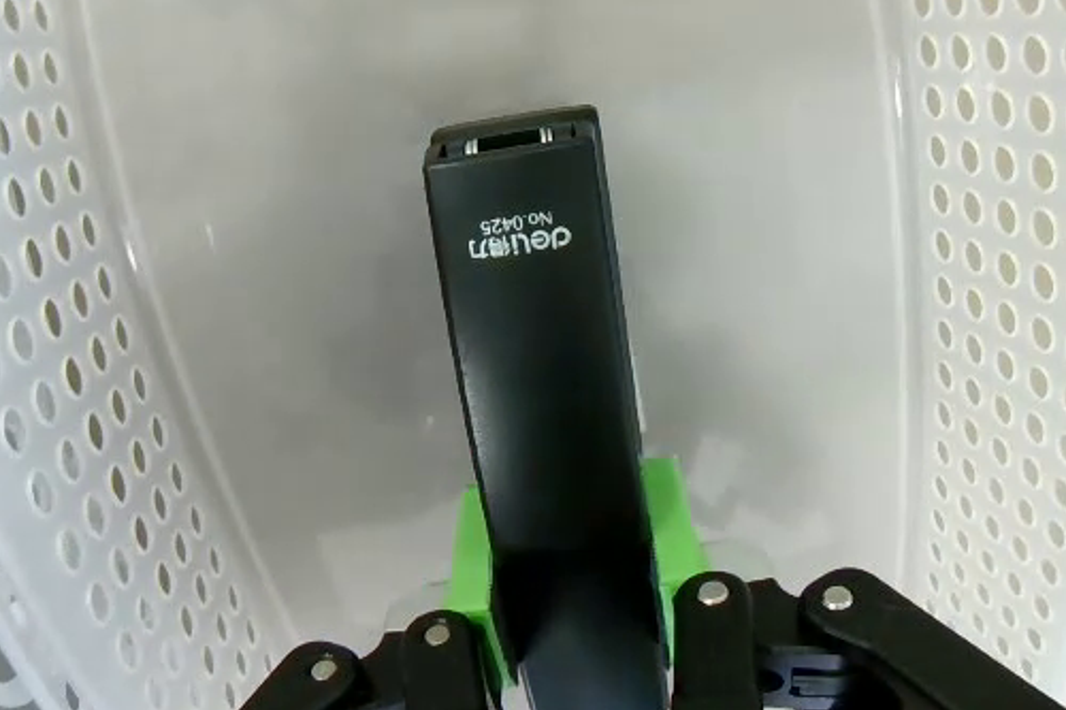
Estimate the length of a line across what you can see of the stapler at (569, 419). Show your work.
Real span ~ 2.7 cm
Opposite edges: (468, 434), (635, 411)
Span in pixels = sqrt((635 - 468)**2 + (434 - 411)**2) = 169 px
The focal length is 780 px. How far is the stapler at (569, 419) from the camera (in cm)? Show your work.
Depth = focal length * real span / span in pixels = 780 * 2.7 / 169 = 12.5 cm
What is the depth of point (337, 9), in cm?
15.0
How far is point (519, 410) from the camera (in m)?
0.120
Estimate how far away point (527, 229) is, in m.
0.116
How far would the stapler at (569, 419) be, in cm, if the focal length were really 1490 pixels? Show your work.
Depth = focal length * real span / span in pixels = 1490 * 2.7 / 169 = 23.8 cm
